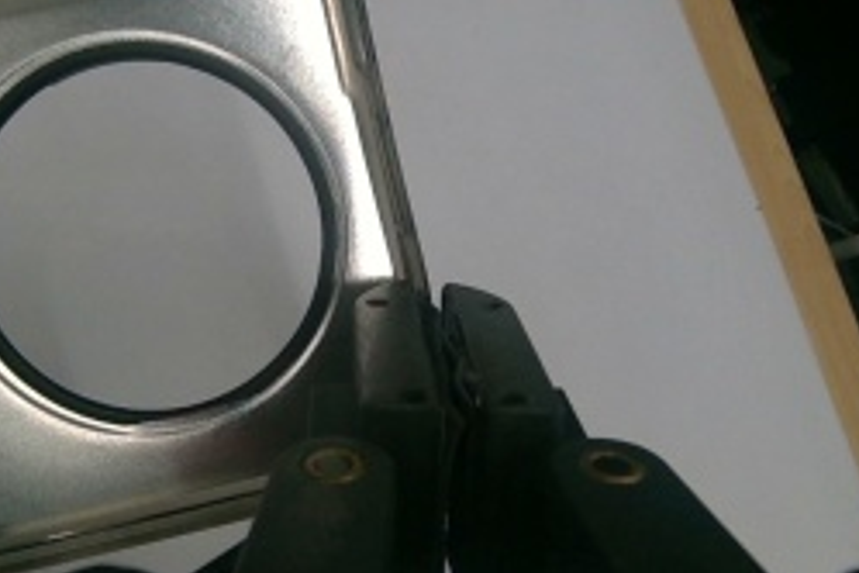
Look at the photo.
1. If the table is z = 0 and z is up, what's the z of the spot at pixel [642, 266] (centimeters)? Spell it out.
Zero centimetres
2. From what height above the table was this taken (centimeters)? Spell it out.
Eighteen centimetres
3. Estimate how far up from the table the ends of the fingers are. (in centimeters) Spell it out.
Nine centimetres
